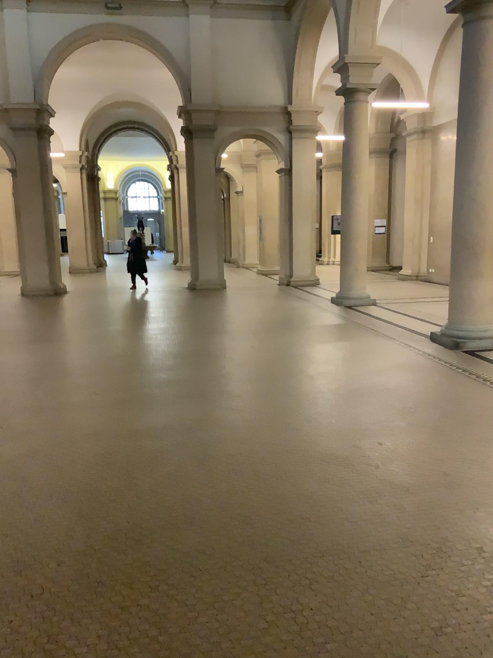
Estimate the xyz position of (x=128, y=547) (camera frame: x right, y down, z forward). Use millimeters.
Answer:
(-583, 1122, 2721)

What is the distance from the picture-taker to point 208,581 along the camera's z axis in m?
2.45

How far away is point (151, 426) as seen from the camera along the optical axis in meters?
4.36

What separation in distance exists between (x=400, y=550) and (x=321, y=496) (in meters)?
0.63

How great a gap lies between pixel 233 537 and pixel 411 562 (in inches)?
34.1

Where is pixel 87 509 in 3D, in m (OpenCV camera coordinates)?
(-0.90, 1.06, 3.11)

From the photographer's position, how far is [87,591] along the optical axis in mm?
2398

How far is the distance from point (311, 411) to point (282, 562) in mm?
2114

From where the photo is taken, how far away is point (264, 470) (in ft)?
11.6

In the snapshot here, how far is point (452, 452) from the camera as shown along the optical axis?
3773 millimetres

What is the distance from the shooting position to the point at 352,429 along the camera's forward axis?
13.8 feet

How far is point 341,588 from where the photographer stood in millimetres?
2385

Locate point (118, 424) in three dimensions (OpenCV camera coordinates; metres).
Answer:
(-1.03, 0.83, 4.41)

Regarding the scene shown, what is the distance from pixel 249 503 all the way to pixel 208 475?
1.48 ft

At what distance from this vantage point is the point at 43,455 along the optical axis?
386 centimetres

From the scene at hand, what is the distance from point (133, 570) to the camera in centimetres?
254
